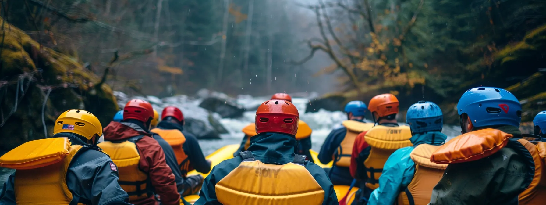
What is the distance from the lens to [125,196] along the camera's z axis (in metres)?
1.91

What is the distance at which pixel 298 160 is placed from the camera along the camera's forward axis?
1.73m

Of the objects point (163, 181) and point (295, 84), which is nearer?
point (163, 181)

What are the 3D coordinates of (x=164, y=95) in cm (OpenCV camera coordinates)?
(-867, -52, 2508)

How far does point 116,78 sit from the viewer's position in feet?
30.1

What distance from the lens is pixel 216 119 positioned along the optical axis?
13.6 metres

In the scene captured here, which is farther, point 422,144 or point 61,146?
point 422,144

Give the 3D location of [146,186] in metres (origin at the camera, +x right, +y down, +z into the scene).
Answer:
(-1.19, 0.79, 2.96)

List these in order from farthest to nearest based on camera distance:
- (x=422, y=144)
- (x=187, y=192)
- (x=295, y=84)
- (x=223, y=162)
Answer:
(x=295, y=84), (x=187, y=192), (x=422, y=144), (x=223, y=162)

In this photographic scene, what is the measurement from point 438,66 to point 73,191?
46.3 ft

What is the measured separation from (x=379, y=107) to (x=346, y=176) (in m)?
1.31

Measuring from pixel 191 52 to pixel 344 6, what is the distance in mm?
19148

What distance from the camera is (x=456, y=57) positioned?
11969 millimetres

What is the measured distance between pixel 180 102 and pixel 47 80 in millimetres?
13434

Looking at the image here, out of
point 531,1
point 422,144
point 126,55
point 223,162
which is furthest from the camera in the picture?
point 126,55

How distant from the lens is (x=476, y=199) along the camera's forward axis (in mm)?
1372

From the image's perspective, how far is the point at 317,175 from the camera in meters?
1.73

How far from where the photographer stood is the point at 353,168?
3.53 meters

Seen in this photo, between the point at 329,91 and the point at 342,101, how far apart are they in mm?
33296

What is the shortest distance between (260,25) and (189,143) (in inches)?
1576

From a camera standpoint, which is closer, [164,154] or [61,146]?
[61,146]

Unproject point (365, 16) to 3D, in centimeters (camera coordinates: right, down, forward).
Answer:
(464, -431, 1576)

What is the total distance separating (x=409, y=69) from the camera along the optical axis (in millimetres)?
14438
